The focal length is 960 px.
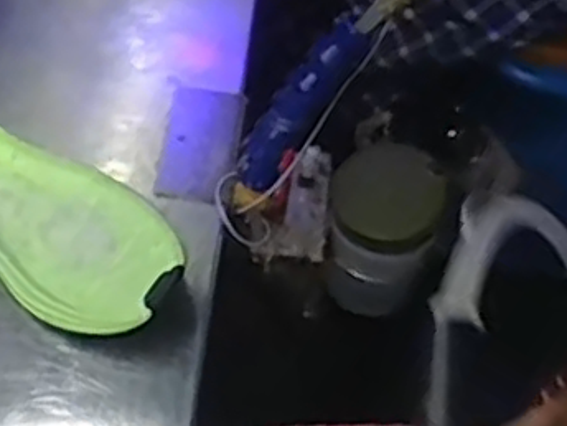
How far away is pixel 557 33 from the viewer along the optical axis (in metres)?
0.910

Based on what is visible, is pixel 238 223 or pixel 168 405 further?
pixel 238 223

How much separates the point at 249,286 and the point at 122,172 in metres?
0.144

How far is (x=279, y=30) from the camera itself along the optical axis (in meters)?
1.096

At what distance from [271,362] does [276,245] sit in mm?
102

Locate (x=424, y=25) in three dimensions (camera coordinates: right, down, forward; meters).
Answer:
(0.140, -0.186, 0.959)

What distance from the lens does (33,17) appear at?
2.199 ft

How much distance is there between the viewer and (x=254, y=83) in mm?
1152

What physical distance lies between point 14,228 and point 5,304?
0.146ft

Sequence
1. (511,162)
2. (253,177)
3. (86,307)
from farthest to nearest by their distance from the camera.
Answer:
(511,162) → (253,177) → (86,307)

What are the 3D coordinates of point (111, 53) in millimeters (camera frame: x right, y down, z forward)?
(-119, -110, 660)

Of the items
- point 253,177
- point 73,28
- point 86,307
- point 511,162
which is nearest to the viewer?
point 86,307

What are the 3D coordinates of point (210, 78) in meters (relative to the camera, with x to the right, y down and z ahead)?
(-0.049, -0.091, 0.645)

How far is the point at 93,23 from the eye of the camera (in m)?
0.673

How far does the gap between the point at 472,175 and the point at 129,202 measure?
2.412 feet

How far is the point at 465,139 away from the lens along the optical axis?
48.58 inches

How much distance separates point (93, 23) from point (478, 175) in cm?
66.1

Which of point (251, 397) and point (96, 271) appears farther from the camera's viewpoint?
point (251, 397)

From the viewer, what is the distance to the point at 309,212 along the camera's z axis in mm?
665

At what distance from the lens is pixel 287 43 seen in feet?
3.621

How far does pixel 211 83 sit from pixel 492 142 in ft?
2.284

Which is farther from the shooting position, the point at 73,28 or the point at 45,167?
the point at 73,28

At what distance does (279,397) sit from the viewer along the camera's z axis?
0.705m
